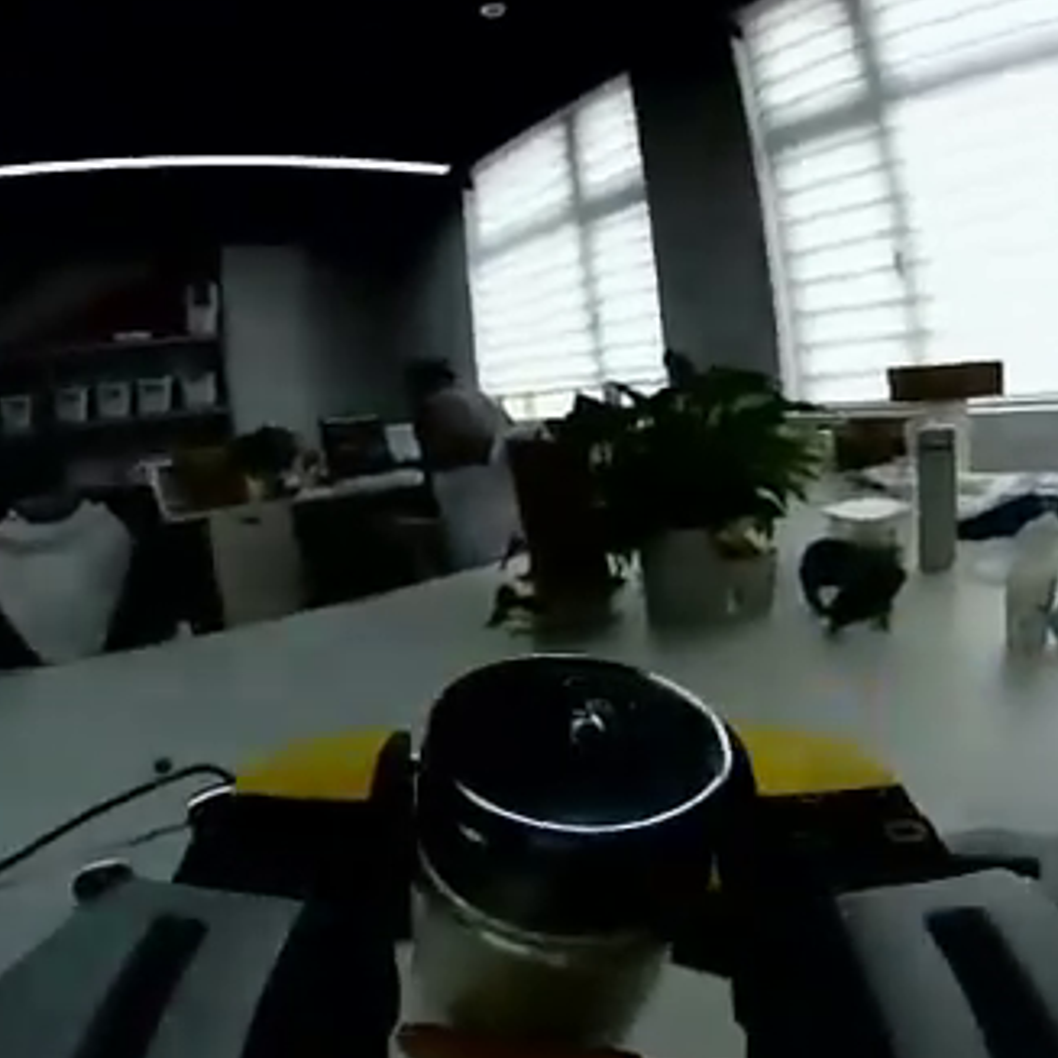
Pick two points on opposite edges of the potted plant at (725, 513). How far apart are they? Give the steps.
Physical span: about 33.2 cm
Opposite edges: (668, 383), (766, 605)
Apparent span = sqrt((766 - 668)^2 + (605 - 383)^2) = 243 px
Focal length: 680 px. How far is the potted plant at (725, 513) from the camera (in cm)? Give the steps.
Depth = focal length * physical span / apparent span = 680 * 33.2 / 243 = 92.9 cm
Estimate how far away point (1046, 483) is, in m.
1.318
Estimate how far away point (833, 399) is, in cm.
247.3
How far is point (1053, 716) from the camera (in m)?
0.459
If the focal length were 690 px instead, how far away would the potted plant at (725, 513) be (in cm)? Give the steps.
Depth = focal length * physical span / apparent span = 690 * 33.2 / 243 = 94.3 cm
